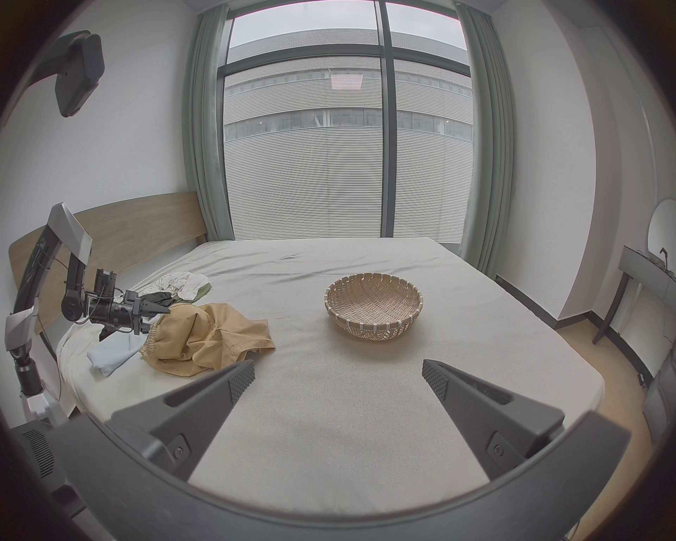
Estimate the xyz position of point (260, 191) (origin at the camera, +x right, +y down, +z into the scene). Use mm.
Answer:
(-656, -677, 1395)

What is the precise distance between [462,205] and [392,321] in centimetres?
138.6

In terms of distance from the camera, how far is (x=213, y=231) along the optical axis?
1.412m

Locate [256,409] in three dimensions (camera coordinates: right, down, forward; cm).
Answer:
(-15.3, 25.9, 27.4)

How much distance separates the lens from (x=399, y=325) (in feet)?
1.267

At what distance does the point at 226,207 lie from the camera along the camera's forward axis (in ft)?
4.469

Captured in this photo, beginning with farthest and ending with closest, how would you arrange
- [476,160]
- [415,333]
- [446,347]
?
[476,160]
[415,333]
[446,347]

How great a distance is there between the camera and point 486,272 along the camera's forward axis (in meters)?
1.381

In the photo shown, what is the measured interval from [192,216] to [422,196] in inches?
74.32

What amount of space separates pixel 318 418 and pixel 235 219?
5.466 feet

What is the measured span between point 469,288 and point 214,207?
181.7 cm

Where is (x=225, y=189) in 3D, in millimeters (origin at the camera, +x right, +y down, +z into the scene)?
(-974, -714, 1355)

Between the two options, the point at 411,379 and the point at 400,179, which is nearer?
the point at 411,379

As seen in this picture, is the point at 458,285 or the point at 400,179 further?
the point at 400,179

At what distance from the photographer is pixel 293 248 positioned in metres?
1.184

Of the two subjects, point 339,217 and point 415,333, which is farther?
point 339,217

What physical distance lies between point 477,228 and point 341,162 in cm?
122.5

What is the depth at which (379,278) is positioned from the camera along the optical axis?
61.2cm

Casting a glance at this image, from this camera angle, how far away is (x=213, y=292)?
0.674 metres

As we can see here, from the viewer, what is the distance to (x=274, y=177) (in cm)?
135.8

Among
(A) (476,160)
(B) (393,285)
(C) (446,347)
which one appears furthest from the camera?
(A) (476,160)

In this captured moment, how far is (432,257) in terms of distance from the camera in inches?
38.81

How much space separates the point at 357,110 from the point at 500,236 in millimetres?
1565
